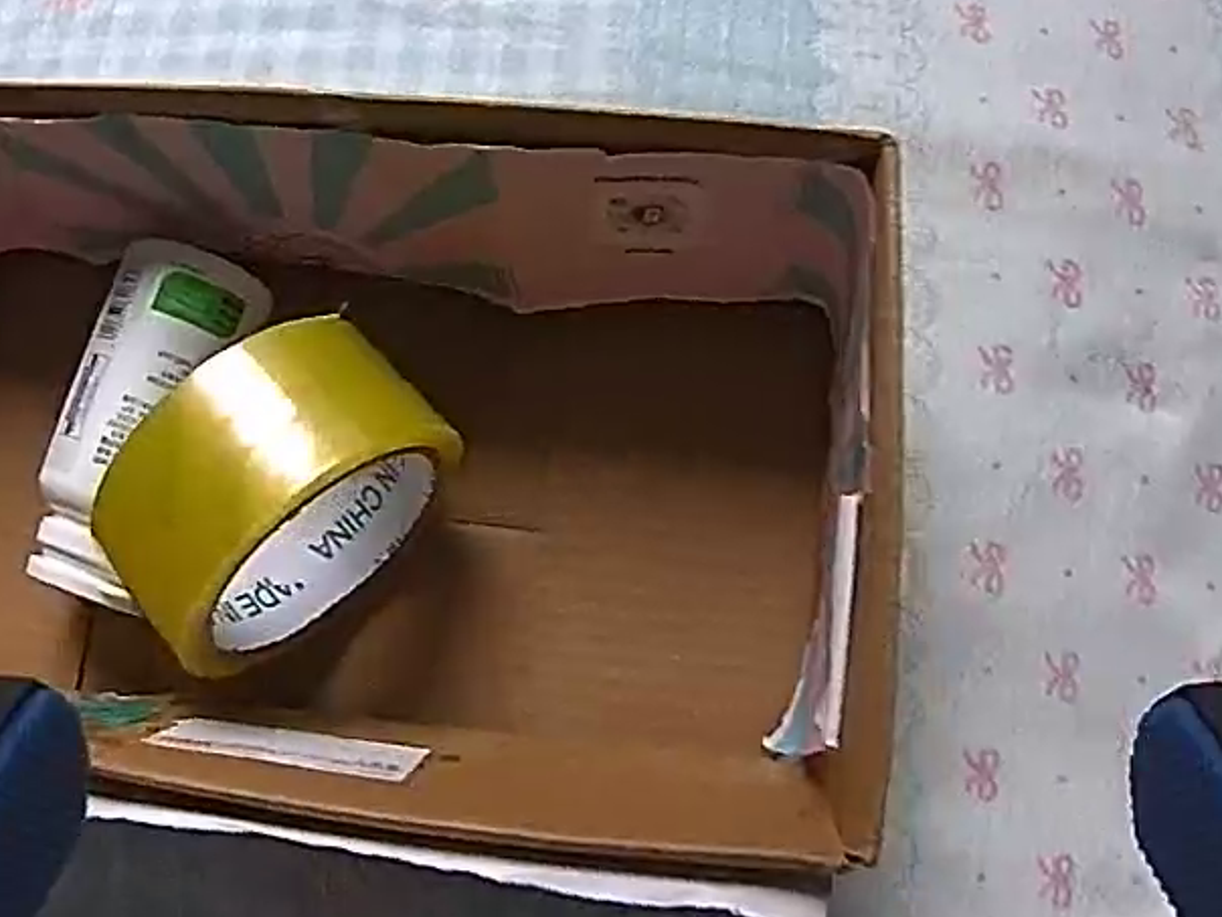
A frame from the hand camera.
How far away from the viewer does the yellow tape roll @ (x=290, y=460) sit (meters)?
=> 0.282 m.
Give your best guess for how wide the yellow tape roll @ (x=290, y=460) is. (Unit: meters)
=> 0.088 m.
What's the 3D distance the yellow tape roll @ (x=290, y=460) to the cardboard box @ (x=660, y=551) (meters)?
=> 0.119 m.
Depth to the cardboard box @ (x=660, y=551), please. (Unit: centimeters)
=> 35.4 cm.
